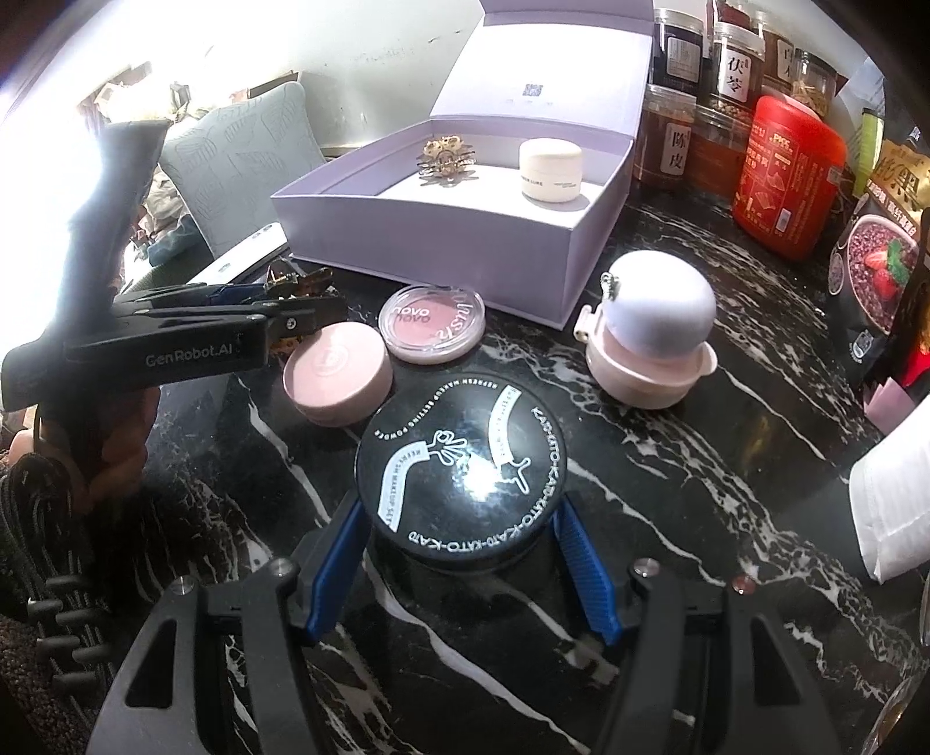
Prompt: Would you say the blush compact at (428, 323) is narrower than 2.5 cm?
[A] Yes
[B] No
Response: [B]

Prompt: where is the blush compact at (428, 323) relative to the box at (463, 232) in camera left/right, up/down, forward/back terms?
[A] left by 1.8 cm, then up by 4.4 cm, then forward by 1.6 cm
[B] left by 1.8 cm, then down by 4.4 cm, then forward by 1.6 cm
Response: [B]

